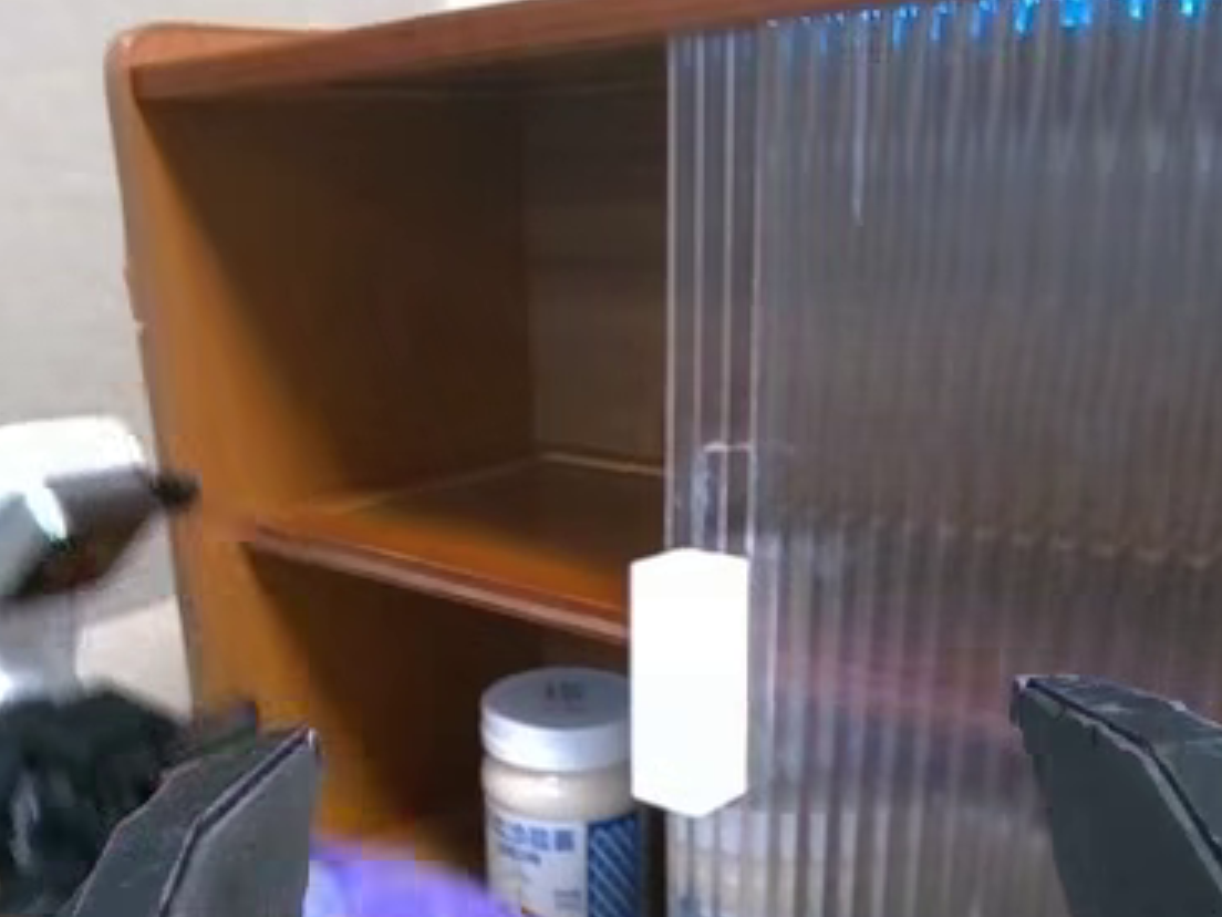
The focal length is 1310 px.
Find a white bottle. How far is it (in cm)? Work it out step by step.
Pixel: (562, 815)
Endpoints: (484, 827), (637, 820)
Apparent size = sqrt((637 - 484)^2 + (827 - 820)^2) = 153 px
True size ≈ 4.6 cm
Depth = focal length * true size / apparent size = 1310 * 4.6 / 153 = 39.4 cm
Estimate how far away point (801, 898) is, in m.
0.302
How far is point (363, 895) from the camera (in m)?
0.272
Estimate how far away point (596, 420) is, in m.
0.520
